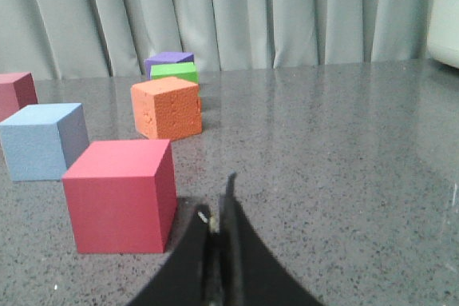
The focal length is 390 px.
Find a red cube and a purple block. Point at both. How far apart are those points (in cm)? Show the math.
Red cube: at (120, 186), depth ≈ 25.6 cm
Purple block: at (169, 57), depth ≈ 63.3 cm
Difference in the image plane ≈ 15.0 cm
Depth difference = 63.3 - 25.6 = 37.7 cm
Total distance = √(difference in the image plane² + depth difference²) = √(15.0² + 37.7²) = 40.6 cm
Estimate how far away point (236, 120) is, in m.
0.51
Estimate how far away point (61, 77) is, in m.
0.80
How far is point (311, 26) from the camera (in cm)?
74.6
